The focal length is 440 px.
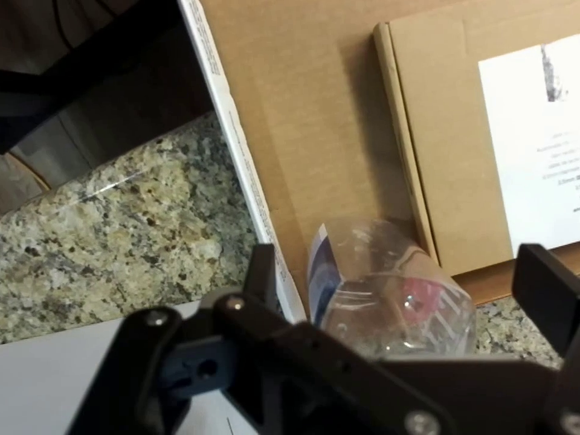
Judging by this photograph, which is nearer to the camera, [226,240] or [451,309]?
[451,309]

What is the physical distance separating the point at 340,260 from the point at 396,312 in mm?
53

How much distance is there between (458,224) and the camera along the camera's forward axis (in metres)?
0.276

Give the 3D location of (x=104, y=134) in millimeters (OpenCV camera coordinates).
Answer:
(-468, -211, 1153)

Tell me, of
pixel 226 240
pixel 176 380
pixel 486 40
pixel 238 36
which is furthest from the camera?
pixel 226 240

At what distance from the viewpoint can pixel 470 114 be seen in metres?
0.261

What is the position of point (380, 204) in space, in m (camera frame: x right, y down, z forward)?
(0.062, -0.009, 0.300)

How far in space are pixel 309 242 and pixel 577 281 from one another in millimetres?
194

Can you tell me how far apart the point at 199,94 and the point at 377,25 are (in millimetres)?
948

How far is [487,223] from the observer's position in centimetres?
27.6

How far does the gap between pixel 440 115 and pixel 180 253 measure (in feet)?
0.629

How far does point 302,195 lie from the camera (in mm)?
298

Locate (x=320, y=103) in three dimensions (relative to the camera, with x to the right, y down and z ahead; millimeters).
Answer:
(20, -74, 285)

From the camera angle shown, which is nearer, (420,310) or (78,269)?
(420,310)

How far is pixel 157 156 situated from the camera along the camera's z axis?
295 millimetres

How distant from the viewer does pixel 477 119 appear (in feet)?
0.860

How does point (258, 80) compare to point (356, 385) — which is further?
point (258, 80)

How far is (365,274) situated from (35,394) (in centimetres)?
26.1

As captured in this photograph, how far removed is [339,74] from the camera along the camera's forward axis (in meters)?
0.282

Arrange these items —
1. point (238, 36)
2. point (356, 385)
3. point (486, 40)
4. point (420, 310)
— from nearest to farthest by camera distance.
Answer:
point (356, 385) < point (420, 310) < point (486, 40) < point (238, 36)

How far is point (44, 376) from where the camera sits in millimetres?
310

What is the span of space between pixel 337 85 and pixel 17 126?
1050 millimetres

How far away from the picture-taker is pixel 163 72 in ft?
3.681
